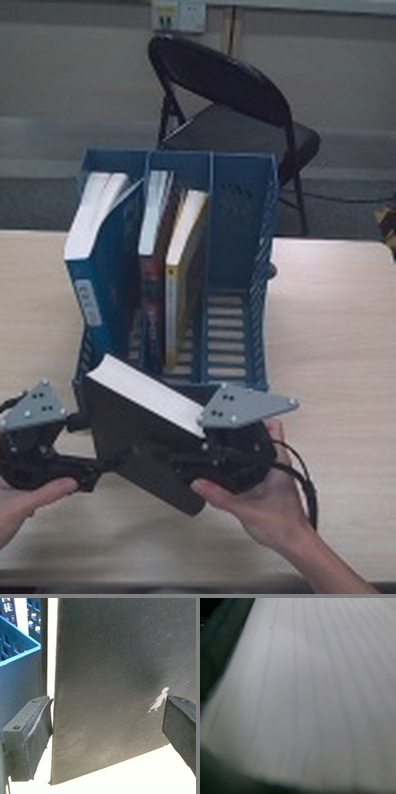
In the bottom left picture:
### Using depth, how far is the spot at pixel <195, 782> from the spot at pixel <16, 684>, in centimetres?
The distance is about 21 centimetres.

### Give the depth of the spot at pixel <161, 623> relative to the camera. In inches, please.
Its depth is about 3 inches.

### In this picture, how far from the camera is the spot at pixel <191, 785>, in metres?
Roughly 0.19 metres from the viewpoint.

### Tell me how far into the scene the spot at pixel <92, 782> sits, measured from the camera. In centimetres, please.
Depth: 17 centimetres.

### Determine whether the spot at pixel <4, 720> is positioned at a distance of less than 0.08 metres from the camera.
No.

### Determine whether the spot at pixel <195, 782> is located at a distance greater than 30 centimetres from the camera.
No.

